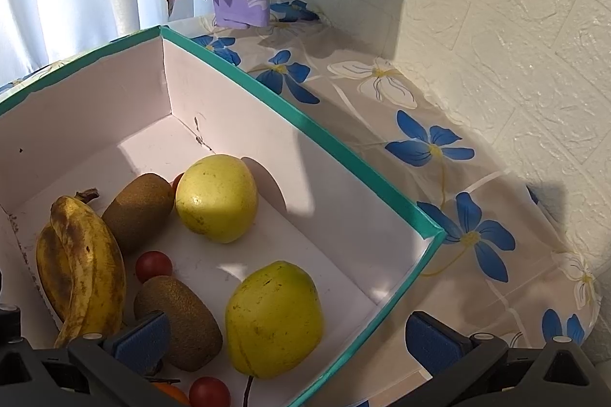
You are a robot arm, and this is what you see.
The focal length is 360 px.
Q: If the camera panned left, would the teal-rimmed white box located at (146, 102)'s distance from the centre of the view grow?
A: No.
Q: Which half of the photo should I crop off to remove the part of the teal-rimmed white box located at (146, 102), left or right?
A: Left.
